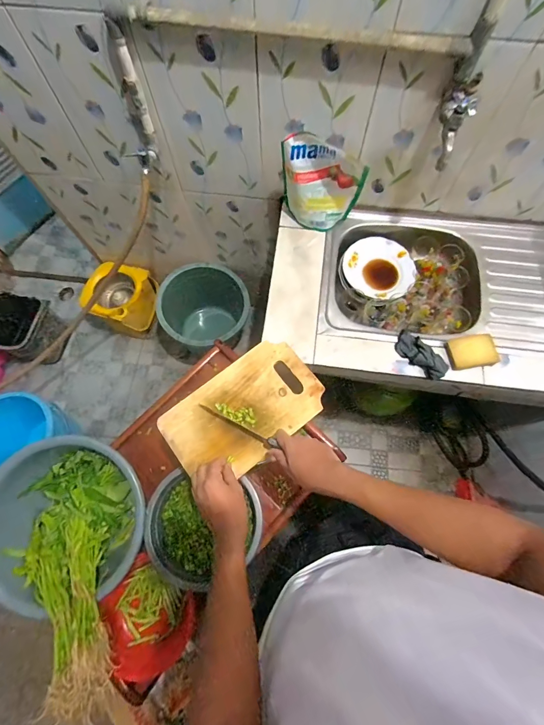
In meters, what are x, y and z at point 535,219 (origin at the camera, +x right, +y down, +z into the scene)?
(0.697, -0.380, 0.880)

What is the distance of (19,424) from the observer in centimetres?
115.9

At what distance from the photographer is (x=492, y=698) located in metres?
0.198

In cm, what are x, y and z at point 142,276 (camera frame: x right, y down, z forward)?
(-54.3, -35.9, 139.0)

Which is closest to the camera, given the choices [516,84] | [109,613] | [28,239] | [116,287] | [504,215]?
[516,84]

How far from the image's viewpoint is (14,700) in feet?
3.568

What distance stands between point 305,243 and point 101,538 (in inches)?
33.50

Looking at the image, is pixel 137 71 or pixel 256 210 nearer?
pixel 137 71

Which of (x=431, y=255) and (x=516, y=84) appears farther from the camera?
(x=431, y=255)

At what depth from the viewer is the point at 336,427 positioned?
141.9 centimetres

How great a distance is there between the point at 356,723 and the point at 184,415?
486 mm

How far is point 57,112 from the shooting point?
2.720 feet

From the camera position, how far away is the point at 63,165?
976mm

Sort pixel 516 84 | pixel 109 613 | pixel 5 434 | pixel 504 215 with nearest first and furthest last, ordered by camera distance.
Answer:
pixel 516 84, pixel 109 613, pixel 504 215, pixel 5 434

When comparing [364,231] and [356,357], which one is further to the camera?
[364,231]

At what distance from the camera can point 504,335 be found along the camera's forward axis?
0.828 meters

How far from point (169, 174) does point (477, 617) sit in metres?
1.088

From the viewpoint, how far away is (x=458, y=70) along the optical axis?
1.955 ft

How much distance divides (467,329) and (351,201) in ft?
1.446

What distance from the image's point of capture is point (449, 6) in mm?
531

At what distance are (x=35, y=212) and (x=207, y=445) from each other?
1767 mm

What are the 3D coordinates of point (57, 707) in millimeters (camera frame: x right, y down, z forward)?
(-287, 462, 444)

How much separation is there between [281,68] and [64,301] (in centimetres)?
152.9
